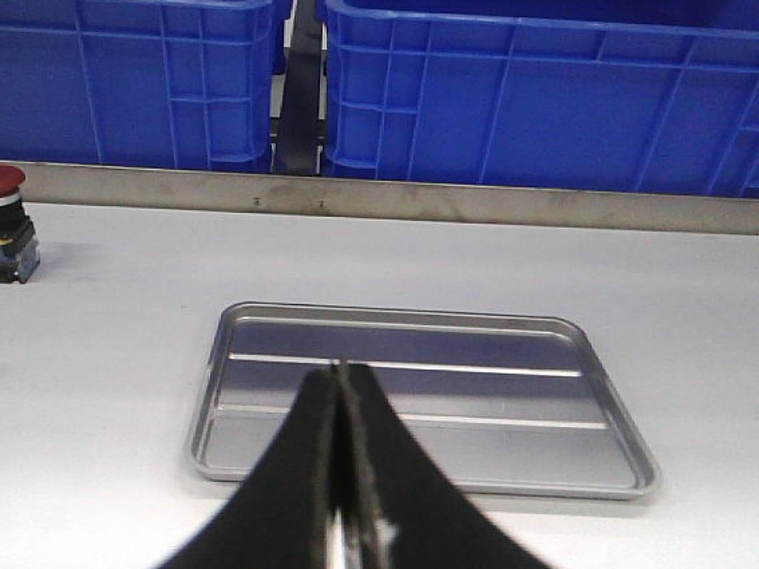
Straight-line range from the fingertips to the tray at pixel (510,402): 0.292 metres.
